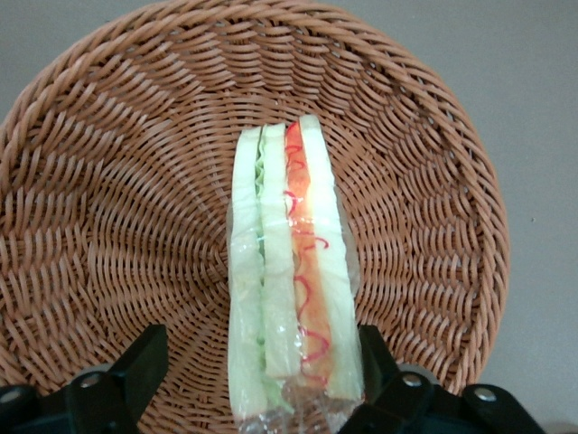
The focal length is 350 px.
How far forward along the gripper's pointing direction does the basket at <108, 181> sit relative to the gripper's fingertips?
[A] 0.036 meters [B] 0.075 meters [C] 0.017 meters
B
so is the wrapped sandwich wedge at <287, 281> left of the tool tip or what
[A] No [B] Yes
A
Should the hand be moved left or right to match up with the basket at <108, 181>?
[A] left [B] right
A
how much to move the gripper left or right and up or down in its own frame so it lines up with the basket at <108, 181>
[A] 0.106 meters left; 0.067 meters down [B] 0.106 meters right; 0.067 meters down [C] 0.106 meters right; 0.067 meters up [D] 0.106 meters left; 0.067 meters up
D
